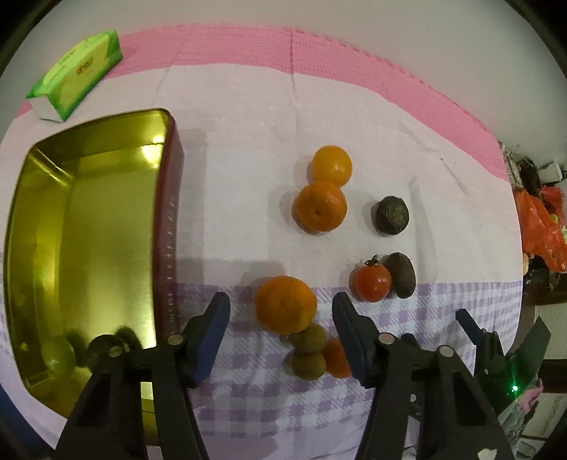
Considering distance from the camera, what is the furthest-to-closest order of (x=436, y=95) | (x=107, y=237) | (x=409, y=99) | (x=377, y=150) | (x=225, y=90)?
(x=436, y=95), (x=409, y=99), (x=377, y=150), (x=225, y=90), (x=107, y=237)

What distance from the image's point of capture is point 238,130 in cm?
17.8

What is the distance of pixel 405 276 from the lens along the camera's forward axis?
0.513 ft

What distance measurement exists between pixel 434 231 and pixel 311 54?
0.287 metres

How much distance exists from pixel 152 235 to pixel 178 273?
0.052m

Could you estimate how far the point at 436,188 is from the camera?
0.722ft

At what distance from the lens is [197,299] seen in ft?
0.477

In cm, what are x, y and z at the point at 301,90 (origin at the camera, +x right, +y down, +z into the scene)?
(2.2, -16.9, 20.4)

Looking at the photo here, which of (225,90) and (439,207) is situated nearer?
(225,90)

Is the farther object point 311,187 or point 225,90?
point 225,90

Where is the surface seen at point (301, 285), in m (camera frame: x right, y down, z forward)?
(0.012, 0.029, 0.136)

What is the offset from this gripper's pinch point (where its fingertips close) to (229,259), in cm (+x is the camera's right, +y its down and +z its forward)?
(-3.8, -2.1, 2.6)

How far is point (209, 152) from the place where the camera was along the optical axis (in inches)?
6.62

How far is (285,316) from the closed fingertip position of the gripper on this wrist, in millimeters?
12

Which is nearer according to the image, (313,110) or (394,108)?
(313,110)

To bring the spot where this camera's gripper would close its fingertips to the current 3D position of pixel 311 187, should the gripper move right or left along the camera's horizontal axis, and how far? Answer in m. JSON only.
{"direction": "right", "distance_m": 0.021}

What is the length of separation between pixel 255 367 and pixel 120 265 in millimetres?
130

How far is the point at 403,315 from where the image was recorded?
181 millimetres

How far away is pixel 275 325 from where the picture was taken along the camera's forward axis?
0.423 ft

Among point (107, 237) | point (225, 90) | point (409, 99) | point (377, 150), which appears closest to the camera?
point (107, 237)

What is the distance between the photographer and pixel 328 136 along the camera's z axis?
0.649 feet

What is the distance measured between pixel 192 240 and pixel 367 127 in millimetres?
219

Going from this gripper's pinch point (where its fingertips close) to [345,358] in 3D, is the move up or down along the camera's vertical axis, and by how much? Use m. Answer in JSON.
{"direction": "down", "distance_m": 0.049}

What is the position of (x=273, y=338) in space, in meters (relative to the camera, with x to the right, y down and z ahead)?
(-0.007, 0.073, 0.152)

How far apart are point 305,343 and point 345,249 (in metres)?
0.084

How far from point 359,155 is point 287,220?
10.8 cm

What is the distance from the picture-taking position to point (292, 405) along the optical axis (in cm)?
14.3
